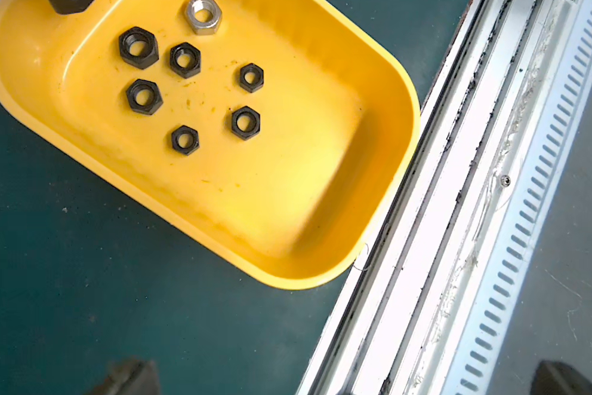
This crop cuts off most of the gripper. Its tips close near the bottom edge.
How far does the TCP still need to travel forward to reach the level of the storage box seen at (293,187)?
A) 66 cm
B) 20 cm
C) 36 cm
B) 20 cm
How far must I translate sideways so my jaws align with the storage box seen at (293,187)?
A) 4 cm to the right
B) 4 cm to the left
B) 4 cm to the left
